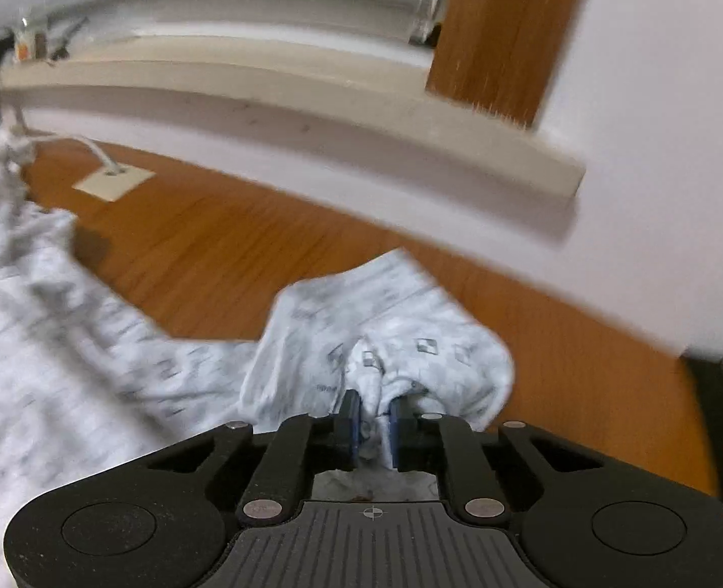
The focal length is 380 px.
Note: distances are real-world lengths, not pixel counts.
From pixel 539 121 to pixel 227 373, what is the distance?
238mm

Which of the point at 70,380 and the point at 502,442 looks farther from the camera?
the point at 70,380

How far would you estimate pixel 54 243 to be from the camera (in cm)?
21.0

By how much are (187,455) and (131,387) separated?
11.4 centimetres

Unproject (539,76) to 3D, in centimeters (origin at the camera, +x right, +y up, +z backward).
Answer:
(10.6, 13.4, -18.3)

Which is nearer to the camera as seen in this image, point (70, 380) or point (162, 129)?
point (70, 380)

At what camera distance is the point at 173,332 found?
193 mm

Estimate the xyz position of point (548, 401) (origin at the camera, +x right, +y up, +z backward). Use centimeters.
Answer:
(11.4, -6.5, -20.4)

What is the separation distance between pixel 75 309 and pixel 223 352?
0.104 m

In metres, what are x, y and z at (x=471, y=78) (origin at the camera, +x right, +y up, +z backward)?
(0.067, 0.135, -0.201)

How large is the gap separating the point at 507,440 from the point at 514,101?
204mm

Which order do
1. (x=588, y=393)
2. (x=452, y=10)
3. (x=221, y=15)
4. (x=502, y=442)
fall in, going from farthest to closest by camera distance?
(x=221, y=15) > (x=588, y=393) > (x=452, y=10) > (x=502, y=442)

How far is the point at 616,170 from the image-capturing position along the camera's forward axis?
0.207 metres

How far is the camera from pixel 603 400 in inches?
8.29

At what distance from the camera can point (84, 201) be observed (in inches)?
10.83

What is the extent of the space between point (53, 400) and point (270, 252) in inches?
6.80

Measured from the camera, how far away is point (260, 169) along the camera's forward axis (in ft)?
0.988

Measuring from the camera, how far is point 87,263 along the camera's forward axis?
219mm

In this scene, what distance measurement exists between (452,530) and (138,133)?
1.351ft

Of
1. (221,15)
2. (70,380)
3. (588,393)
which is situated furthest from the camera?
(221,15)

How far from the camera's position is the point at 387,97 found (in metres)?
0.205

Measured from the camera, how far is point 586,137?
203 mm

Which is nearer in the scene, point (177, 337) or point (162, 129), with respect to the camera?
point (177, 337)
